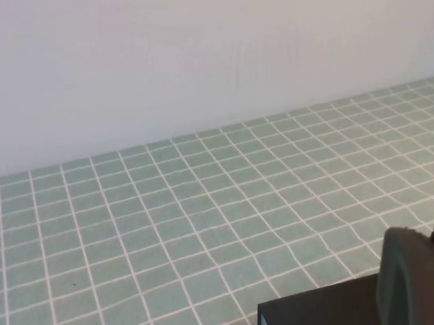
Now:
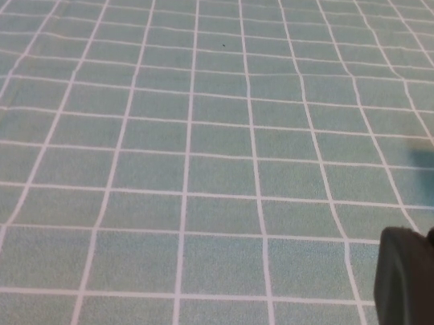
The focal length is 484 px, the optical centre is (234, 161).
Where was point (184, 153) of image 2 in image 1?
out of view
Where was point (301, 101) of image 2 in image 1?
[147, 320]
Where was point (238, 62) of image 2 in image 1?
[90, 298]
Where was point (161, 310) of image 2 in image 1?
out of view
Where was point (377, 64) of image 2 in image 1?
[197, 253]
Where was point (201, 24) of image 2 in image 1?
[50, 267]
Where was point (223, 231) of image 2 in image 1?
out of view
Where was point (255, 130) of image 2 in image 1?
out of view
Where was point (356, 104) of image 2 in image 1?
[188, 305]
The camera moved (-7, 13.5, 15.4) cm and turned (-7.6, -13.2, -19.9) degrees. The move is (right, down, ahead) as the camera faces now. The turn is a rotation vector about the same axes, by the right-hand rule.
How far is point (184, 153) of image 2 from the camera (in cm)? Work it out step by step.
Match in image 1: out of view, so can't triangulate
Depth by eye: about 34.8 cm
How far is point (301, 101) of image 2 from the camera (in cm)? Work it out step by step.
Match in image 1: (147, 320)
Lens distortion: small
Without the rotation = (147, 320) rotated by (7.6, 13.2, 19.9) degrees = (223, 232)
Disparity in y = 232 - 101 = 131 px
Pixels from centre = 232 - 161 = 71 px
Depth = (focal length * move down - pixels from centre * move ahead) / disparity = (484 * 13.5 - 71 * 15.4) / 131 = (6534 - 1093.4) / 131 = 5440.6 / 131 = 41.5 cm
